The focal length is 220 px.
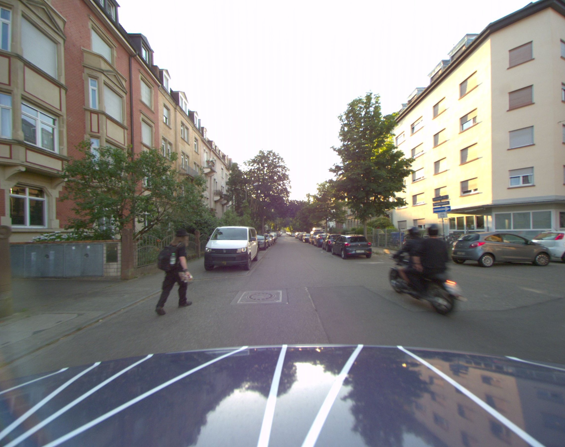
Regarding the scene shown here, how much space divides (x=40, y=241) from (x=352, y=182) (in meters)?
14.6

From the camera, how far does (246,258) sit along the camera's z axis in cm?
927

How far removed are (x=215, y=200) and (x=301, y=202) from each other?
47.4ft

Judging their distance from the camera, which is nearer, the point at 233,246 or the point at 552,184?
the point at 233,246

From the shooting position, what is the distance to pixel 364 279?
771 cm

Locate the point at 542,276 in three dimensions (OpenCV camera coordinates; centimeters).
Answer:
(928, 188, 778)

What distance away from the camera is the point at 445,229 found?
21366 millimetres

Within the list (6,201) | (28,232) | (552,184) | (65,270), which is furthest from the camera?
(552,184)

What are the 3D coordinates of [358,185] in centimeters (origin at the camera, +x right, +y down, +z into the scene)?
(459, -226, 1355)

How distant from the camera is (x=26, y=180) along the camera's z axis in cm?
1023

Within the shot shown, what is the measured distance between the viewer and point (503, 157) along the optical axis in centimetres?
1622

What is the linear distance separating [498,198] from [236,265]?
19.5 meters

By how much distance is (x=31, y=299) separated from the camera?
5785mm

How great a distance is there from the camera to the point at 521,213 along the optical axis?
15.5 metres

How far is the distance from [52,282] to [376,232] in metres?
22.9

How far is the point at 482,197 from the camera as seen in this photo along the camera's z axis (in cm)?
1740

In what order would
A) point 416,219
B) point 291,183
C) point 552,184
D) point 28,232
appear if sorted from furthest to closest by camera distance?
point 291,183 > point 416,219 > point 552,184 > point 28,232

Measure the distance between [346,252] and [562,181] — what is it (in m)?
15.8

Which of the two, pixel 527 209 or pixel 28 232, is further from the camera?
pixel 527 209

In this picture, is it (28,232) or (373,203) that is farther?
(373,203)

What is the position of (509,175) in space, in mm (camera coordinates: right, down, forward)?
(16316, -3389, 16012)

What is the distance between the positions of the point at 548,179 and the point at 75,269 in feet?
85.1

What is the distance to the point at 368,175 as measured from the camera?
1405cm
